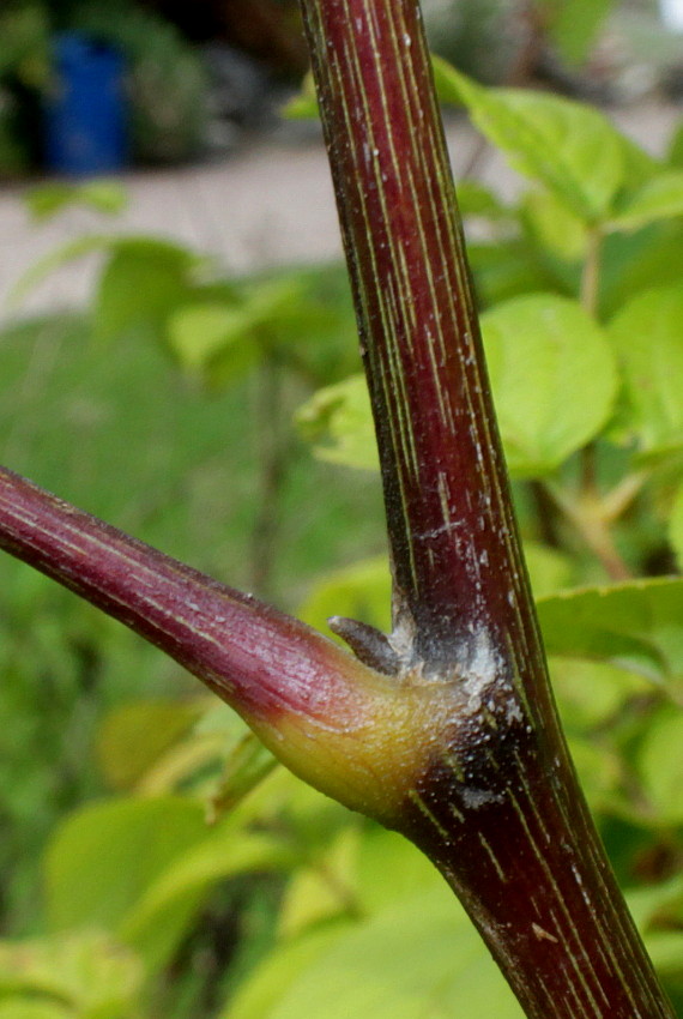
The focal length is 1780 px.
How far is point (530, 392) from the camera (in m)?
0.445
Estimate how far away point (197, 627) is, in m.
0.315
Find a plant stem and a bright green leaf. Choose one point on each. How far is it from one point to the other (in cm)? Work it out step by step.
Plant stem: at (592, 529), depth ≈ 47.3 cm
Bright green leaf: at (551, 142), depth ≈ 48.4 cm
Gap across the image ≈ 10.6 cm
Depth gap = 48.4 - 47.3 = 1.1 cm
Total distance = sqrt(gap across the image^2 + depth gap^2) = sqrt(10.6^2 + 1.1^2) = 10.7 cm
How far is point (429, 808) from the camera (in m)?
0.316
